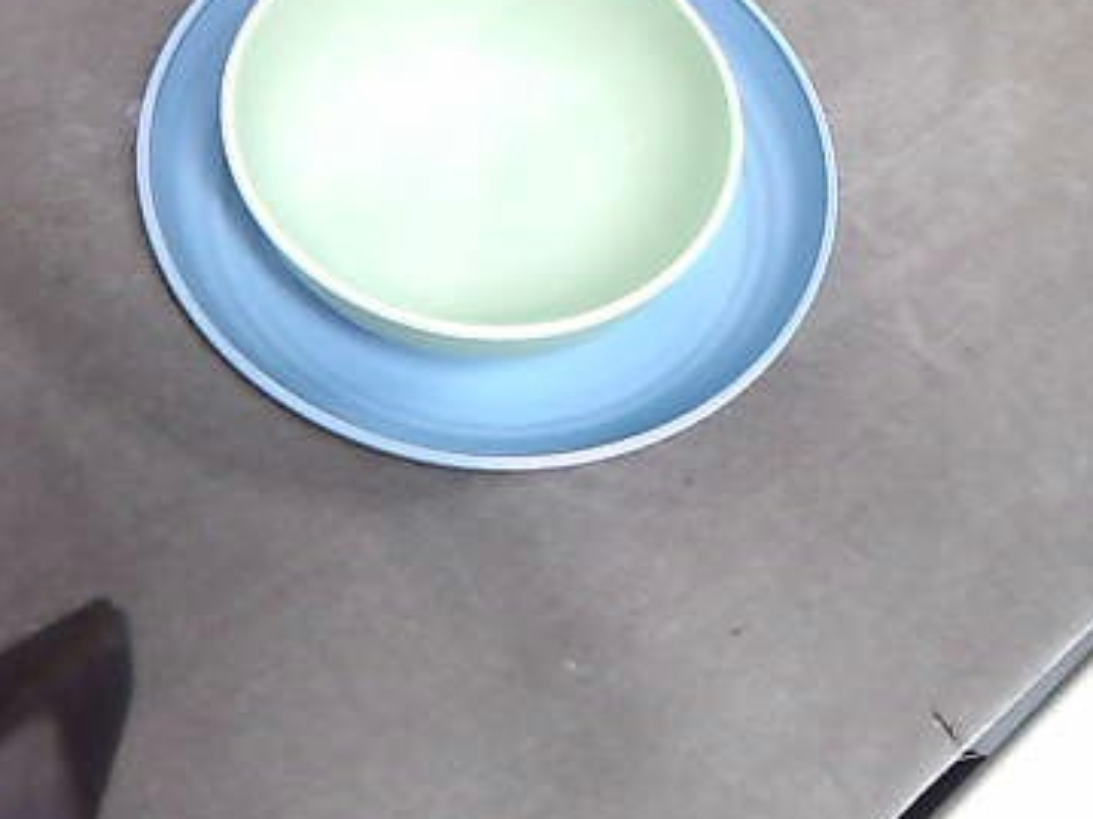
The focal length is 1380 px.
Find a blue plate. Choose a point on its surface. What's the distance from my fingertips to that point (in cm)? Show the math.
Where the fingertips would meet: at (658, 632), depth ~ 12.3 cm
Blue plate: at (656, 372), depth ~ 39.2 cm
Forward = object depth - fingertip depth = 39.2 - 12.3 = 26.9 cm
Right of the fingertips ~ 0.2 cm
Down from the fingertips ~ -0.9 cm
Distance = sqrt(forward**2 + right**2 + down**2) = sqrt(26.9**2 + 0.2**2 + (-0.9)**2) = 26.9 cm
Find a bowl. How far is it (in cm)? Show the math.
Location: (485, 132)
Edge pixels: (223, 127), (741, 127)
Size in pixels = 741 - 223 = 518 px
Physical size ~ 14.4 cm
Distance from the camera = focal length * physical size / size in pixels = 1380 * 14.4 / 518 = 38.4 cm
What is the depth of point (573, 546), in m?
0.375
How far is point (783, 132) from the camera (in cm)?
43.8
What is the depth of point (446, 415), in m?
0.377
